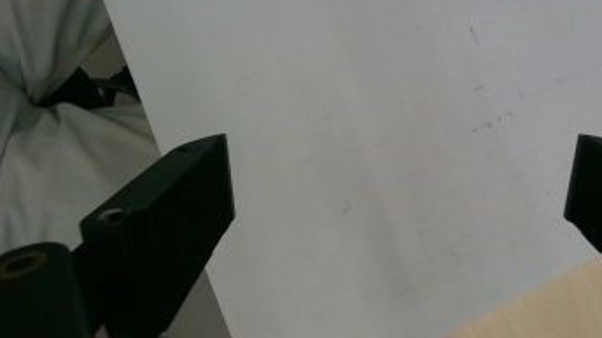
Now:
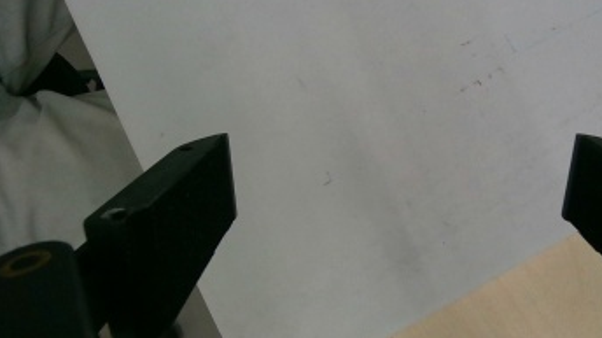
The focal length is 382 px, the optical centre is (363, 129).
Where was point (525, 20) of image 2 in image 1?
[532, 70]
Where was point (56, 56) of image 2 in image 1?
[78, 70]
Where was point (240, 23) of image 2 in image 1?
[273, 57]
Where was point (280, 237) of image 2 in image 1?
[298, 259]
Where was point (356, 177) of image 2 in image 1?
[372, 206]
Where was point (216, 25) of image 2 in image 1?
[250, 57]
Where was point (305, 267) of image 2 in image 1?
[320, 289]
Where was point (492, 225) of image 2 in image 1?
[497, 258]
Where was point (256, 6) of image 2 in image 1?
[289, 42]
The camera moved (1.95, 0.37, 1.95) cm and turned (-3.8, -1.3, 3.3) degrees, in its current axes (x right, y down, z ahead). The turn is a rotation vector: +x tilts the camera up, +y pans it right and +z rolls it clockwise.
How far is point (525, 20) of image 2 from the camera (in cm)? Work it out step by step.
Match in image 1: (532, 70)
Lens distortion: small
Corrected for the turn = (532, 70) rotated by (3.8, 1.3, -3.3) degrees = (540, 33)
Shift in x = 540 - 525 = 15 px
Pixels from centre = 540 - 363 = 177 px
Depth = (focal length * move right - pixels from centre * move ahead) / shift = (382 * 1.95 - 177 * 1.95) / 15 = (744.9 - 345.15) / 15 = 399.75 / 15 = 26.6 cm
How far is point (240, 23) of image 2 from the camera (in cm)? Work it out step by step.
Match in image 1: (273, 57)
Lens distortion: small
Corrected for the turn = (273, 57) rotated by (3.8, 1.3, -3.3) degrees = (276, 36)
Shift in x = 276 - 240 = 36 px
Pixels from centre = 276 - 363 = -87 px
Depth = (focal length * move right - pixels from centre * move ahead) / shift = (382 * 1.95 - (-87) * 1.95) / 36 = (744.9 - (-169.65)) / 36 = 914.55 / 36 = 25.4 cm
